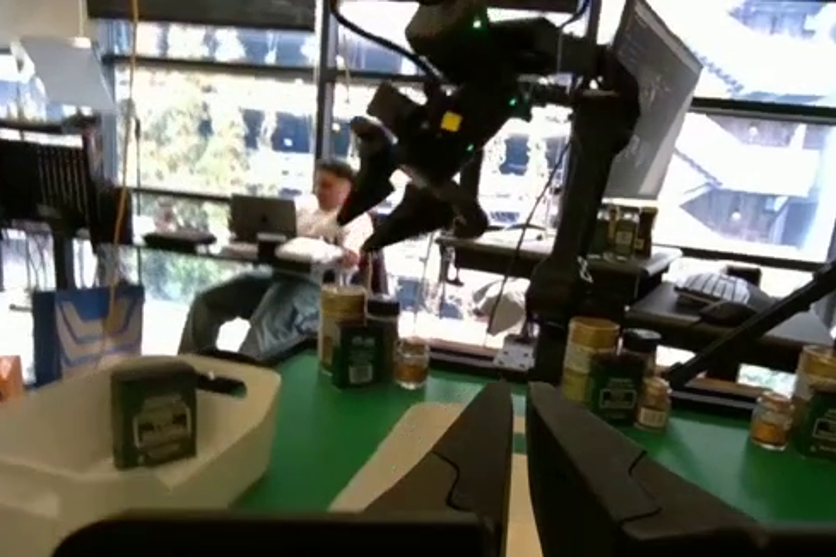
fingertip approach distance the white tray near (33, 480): 163 millimeters.
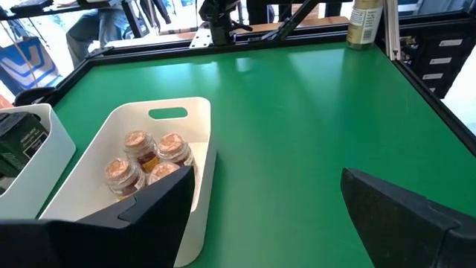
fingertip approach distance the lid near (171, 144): 173 millimeters.
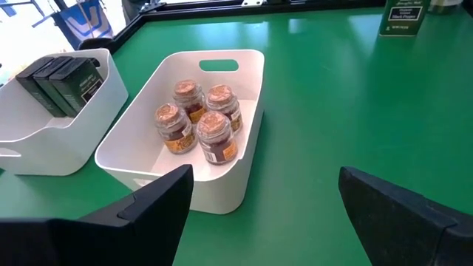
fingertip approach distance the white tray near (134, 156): 153 millimeters.
